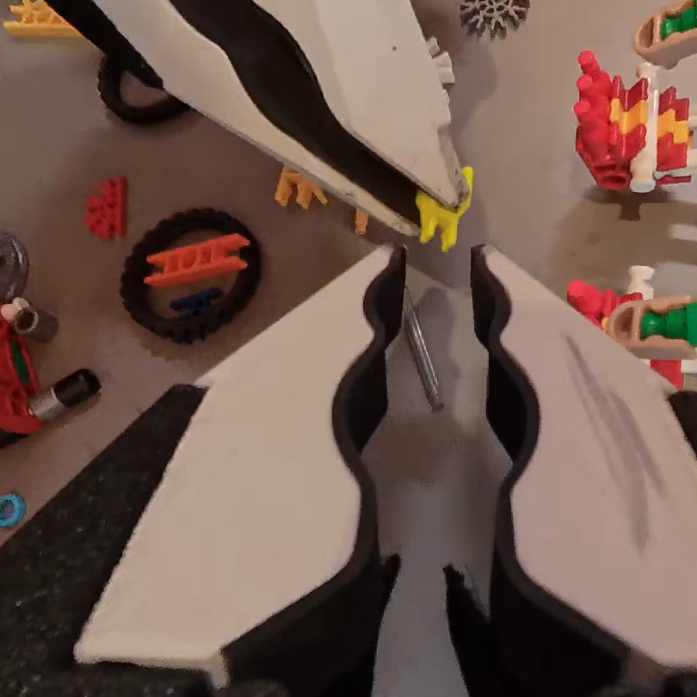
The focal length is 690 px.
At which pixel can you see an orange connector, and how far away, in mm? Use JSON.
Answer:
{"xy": [195, 263], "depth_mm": 223}

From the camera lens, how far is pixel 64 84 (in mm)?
282

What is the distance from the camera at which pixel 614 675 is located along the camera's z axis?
0.06 meters

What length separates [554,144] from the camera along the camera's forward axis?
0.20 m

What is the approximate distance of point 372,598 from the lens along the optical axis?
0.07 m

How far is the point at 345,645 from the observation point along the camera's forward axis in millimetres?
74

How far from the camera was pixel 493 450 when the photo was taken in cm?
18.4

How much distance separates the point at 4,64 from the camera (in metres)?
0.30

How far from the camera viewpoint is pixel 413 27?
12.0cm

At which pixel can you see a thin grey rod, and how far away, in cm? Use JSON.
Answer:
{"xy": [421, 348], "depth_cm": 19.7}

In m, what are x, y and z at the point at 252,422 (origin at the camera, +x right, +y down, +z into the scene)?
(-0.011, 0.009, 0.092)

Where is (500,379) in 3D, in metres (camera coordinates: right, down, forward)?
(0.024, 0.004, 0.104)

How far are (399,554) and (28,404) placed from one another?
12.7 cm
